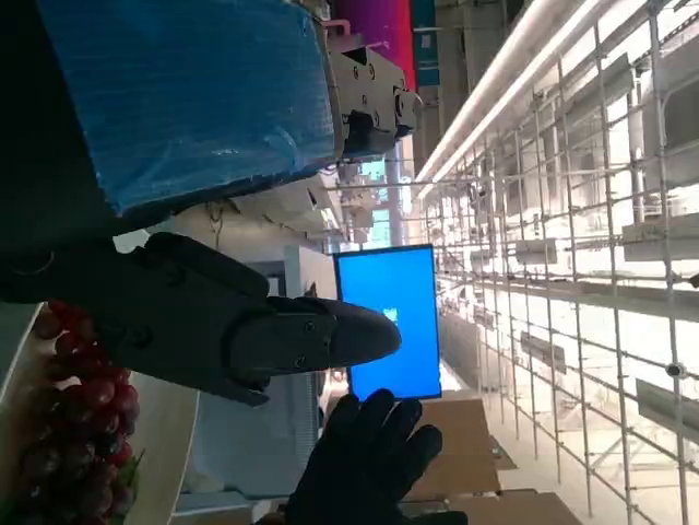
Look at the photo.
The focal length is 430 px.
Input: the surface at (x=670, y=23) or the surface at (x=360, y=378) nearer to camera
Output: The surface at (x=360, y=378) is in front.
Input: I'd like to know the distance between the surface at (x=589, y=322) and the surface at (x=684, y=257). Round it.
Output: Roughly 144 centimeters.
Input: How much depth separates the surface at (x=594, y=396) from the surface at (x=450, y=260)? Round it.
Output: That's about 200 centimeters.
Input: What's the camera's distance to the surface at (x=589, y=322)? Round it.
Output: Close to 431 centimeters.
